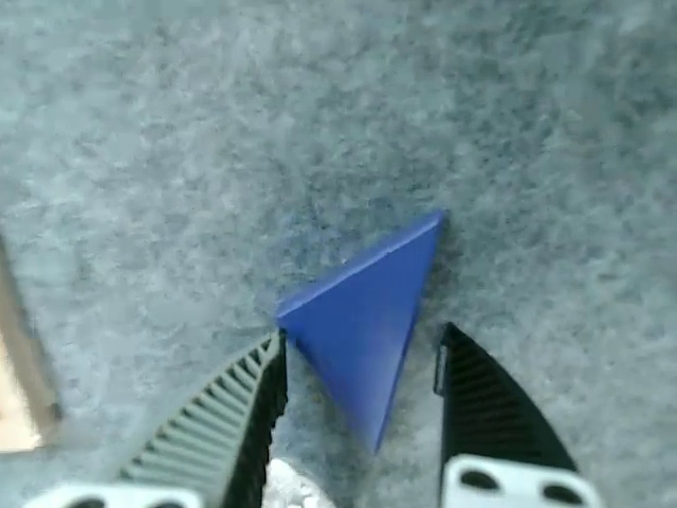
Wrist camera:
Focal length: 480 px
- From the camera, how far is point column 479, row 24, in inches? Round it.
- 5 inches
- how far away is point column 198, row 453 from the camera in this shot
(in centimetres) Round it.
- 8 centimetres
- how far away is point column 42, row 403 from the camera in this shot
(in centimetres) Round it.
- 16 centimetres
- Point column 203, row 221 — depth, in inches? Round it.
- 6 inches
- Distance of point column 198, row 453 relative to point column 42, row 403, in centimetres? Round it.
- 10 centimetres
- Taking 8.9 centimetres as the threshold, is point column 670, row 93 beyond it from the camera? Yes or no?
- yes
